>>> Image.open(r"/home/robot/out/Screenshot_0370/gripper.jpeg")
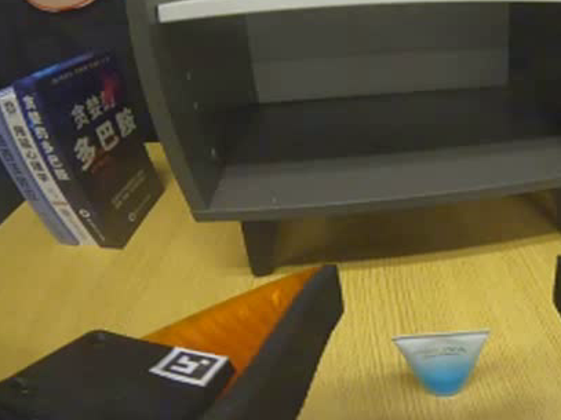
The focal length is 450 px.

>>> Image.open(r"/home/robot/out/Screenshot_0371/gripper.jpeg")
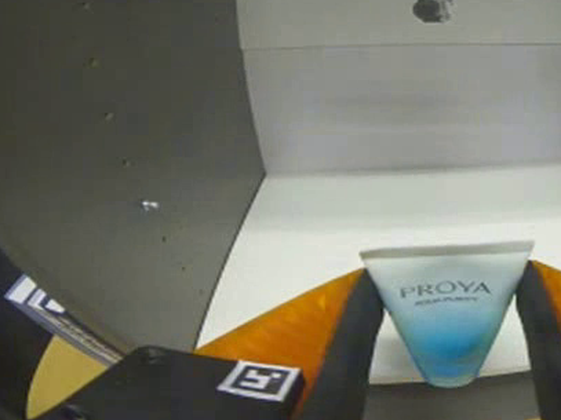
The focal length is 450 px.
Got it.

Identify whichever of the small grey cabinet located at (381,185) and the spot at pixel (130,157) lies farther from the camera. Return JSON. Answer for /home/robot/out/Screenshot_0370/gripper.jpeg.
{"answer": "spot at pixel (130,157)"}
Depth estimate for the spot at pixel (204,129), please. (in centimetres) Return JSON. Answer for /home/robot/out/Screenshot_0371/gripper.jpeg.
{"answer_cm": 34.5}
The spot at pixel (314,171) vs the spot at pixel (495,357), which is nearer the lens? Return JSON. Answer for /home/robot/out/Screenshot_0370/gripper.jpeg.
{"answer": "spot at pixel (495,357)"}
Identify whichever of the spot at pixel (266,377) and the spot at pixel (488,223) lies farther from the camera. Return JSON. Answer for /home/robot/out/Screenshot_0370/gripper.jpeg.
{"answer": "spot at pixel (488,223)"}
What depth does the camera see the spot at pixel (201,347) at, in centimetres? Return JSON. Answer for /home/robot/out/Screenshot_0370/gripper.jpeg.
{"answer_cm": 11.3}
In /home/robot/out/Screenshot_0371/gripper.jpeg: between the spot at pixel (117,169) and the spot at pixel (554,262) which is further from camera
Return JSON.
{"answer": "spot at pixel (554,262)"}
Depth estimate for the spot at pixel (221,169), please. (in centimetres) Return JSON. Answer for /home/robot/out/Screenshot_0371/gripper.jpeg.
{"answer_cm": 37.5}
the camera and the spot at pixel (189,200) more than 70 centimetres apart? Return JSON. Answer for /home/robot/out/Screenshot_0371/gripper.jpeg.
{"answer": false}
